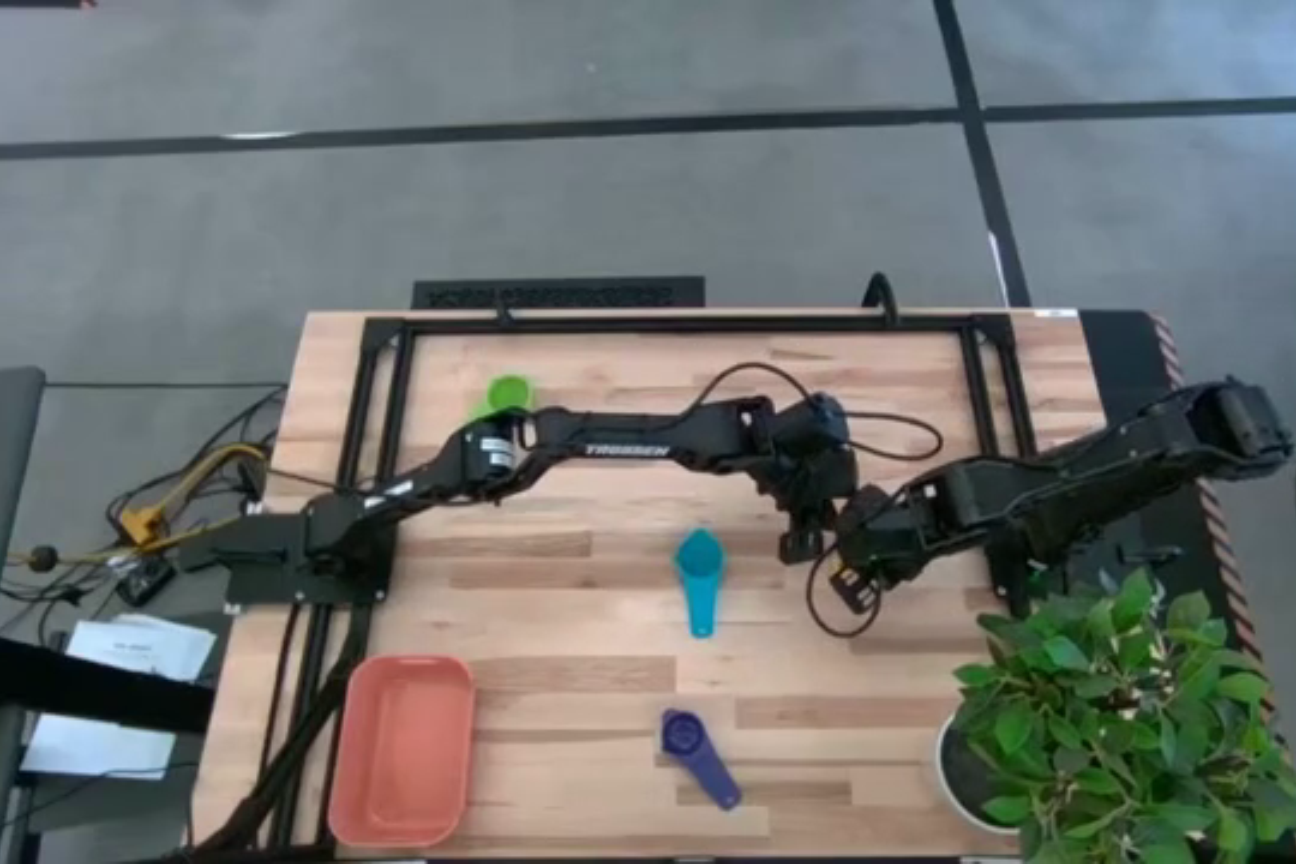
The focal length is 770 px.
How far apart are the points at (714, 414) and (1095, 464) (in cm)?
37.3
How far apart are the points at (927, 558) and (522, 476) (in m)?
0.451
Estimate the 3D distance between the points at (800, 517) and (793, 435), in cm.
13.0
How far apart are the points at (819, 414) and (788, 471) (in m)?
0.094
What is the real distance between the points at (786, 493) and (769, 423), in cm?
10.4
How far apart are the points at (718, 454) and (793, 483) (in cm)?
13.5
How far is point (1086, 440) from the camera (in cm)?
70.9
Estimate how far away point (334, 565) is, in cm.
92.2
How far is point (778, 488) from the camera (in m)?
0.911
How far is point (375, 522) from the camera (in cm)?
87.5
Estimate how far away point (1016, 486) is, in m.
0.732
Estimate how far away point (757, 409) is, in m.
0.876
